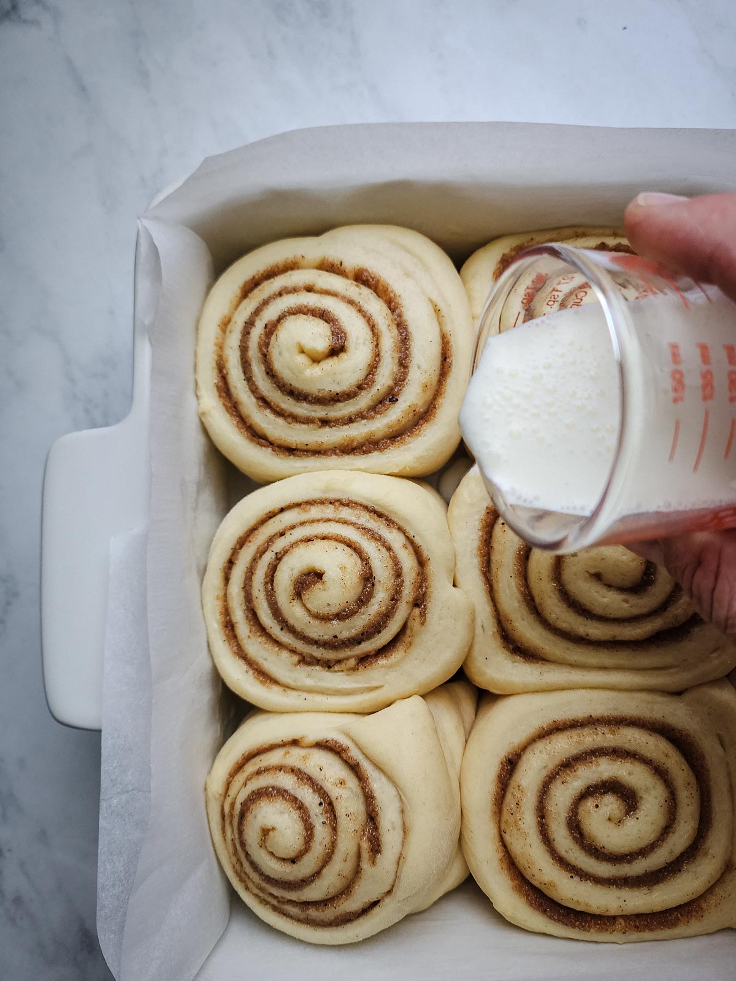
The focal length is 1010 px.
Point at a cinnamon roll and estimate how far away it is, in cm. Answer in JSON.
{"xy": [336, 354], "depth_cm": 31.6}
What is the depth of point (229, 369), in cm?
33.1
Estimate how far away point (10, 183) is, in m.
0.391
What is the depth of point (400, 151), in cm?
31.1
